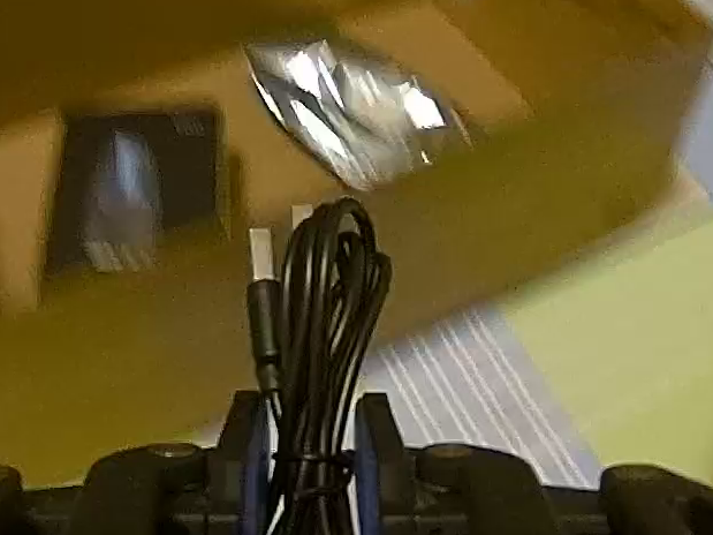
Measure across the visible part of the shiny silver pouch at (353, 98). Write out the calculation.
True size ≈ 5.7 cm
Edges: (309, 152), (382, 64)
Size in pixels = sqrt((382 - 309)^2 + (152 - 64)^2) = 114 px
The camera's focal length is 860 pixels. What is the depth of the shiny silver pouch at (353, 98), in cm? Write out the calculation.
Distance = focal length * true size / size in pixels = 860 * 5.7 / 114 = 43.0 cm
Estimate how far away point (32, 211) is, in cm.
41.6
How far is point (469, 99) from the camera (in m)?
0.48
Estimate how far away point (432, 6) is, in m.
0.53
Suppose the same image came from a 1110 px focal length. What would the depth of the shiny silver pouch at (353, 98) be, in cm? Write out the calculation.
Distance = focal length * true size / size in pixels = 1110 * 5.7 / 114 = 55.5 cm
